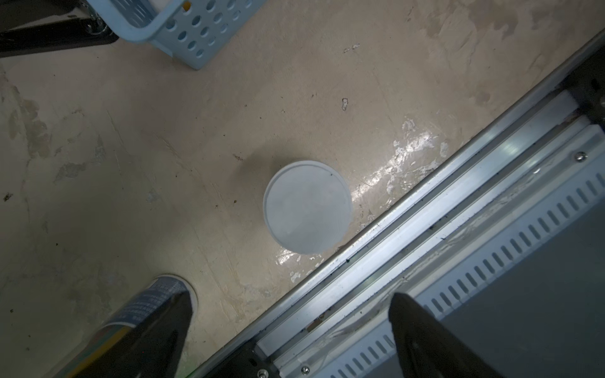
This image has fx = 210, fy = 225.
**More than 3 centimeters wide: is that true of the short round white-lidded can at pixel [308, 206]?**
Yes

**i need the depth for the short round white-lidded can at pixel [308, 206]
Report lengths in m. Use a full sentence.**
From the lens, the short round white-lidded can at pixel [308, 206] is about 0.149 meters away.

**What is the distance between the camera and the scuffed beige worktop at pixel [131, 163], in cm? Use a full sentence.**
Measured from the camera, the scuffed beige worktop at pixel [131, 163] is 22.5 centimeters away.

